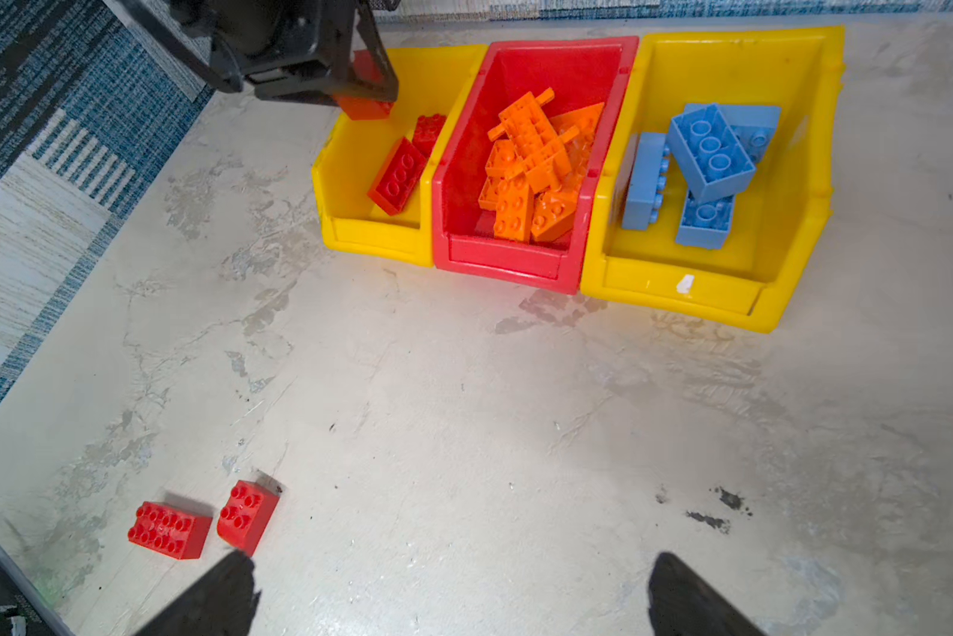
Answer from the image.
1. Which way, right or left, is the wrong direction to pan the camera to centre the wide red lego located at 251,503?
right
2. If a crop mistakenly cut the wide red lego located at 251,503 out of the photo, which half was kept, right or left?
right
3. Held at the same distance in front of a wrist camera, which would block less of the view, the yellow bin located at 735,283 or the wide red lego located at 251,503?
the wide red lego
